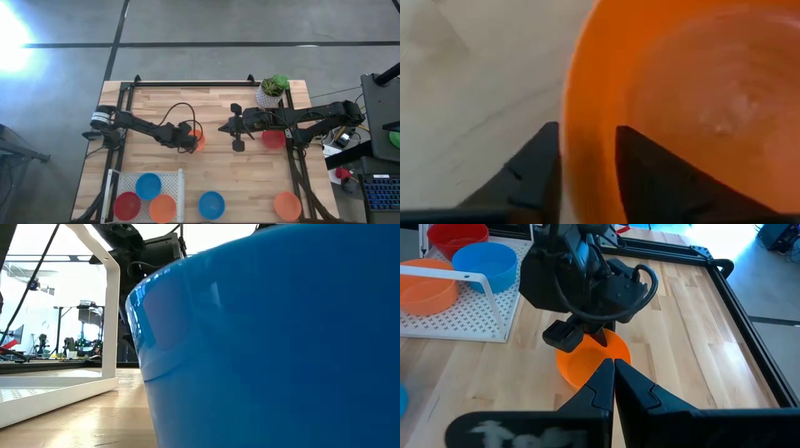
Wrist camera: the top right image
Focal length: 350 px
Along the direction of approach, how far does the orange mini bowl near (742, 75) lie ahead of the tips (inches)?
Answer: around 0.8 in
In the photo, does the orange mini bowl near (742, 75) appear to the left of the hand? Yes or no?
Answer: no
